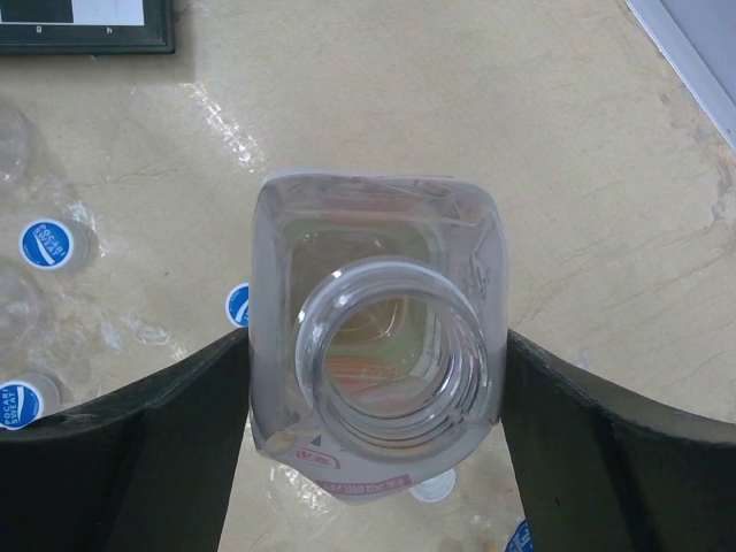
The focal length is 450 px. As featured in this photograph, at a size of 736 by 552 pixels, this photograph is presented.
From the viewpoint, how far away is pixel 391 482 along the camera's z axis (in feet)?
0.394

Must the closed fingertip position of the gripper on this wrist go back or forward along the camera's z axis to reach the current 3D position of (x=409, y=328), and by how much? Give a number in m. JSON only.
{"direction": "back", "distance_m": 0.021}

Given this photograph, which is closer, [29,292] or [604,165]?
[29,292]

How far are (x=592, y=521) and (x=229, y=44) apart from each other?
0.962ft

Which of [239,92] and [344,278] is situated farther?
[239,92]

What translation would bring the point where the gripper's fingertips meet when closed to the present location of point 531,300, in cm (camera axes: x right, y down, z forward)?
(10.3, -0.6, 14.8)

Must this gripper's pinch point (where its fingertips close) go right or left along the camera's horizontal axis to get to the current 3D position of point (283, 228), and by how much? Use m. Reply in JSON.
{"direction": "left", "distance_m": 0.022}

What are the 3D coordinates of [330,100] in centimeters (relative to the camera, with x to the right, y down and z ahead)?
(-2.8, -11.2, 27.6)

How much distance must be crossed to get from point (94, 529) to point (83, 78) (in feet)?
0.916

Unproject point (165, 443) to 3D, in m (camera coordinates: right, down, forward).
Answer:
(-0.040, 0.030, 0.084)

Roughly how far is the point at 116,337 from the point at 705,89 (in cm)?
42.0

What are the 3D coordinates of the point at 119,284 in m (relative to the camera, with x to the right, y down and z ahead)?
(-0.154, 0.001, 0.267)

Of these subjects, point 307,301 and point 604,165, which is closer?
point 307,301

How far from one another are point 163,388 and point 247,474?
0.215 metres

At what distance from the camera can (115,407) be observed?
8.2 centimetres

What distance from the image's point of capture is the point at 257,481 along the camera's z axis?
282 mm

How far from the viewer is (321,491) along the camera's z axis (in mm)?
287

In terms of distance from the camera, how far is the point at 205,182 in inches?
10.64

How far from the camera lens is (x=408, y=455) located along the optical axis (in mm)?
120

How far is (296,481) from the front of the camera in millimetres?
285

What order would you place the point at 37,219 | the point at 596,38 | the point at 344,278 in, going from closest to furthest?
the point at 344,278
the point at 37,219
the point at 596,38

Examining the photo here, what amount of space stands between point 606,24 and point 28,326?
40.8cm

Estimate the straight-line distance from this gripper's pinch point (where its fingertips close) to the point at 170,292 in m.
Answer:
0.173

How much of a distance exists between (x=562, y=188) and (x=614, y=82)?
0.261ft

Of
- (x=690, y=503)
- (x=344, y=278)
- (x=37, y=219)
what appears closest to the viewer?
(x=690, y=503)

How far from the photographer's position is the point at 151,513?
0.078 meters

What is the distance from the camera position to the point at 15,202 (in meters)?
0.259
